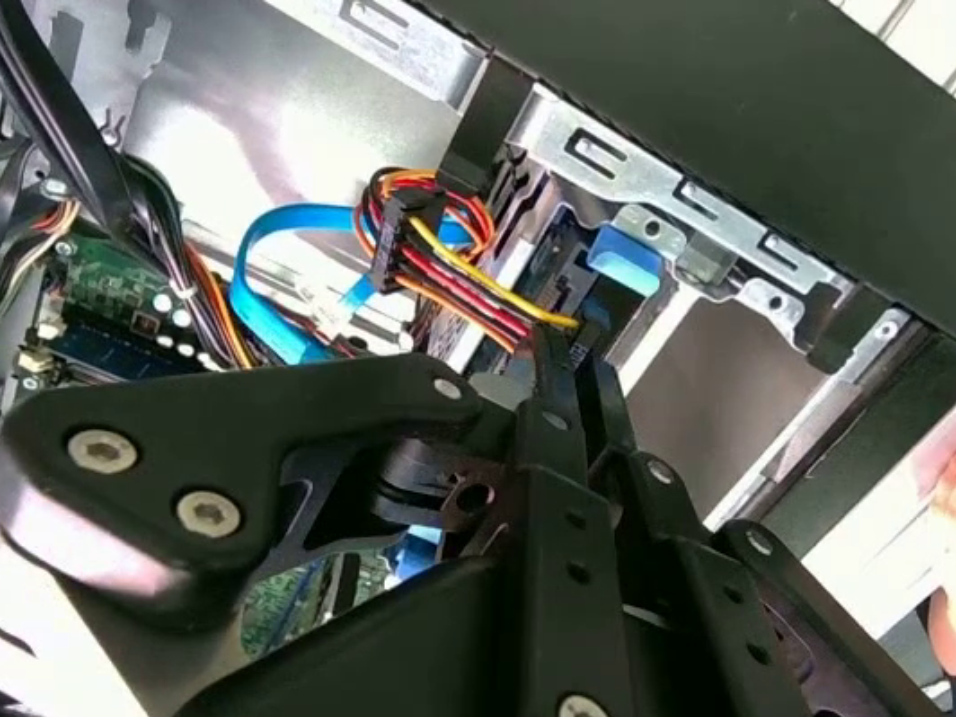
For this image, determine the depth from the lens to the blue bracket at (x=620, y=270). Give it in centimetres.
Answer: 15.8 cm
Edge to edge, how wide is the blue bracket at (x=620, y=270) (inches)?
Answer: 0.4 in
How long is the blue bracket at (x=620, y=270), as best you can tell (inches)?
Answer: 0.6 in
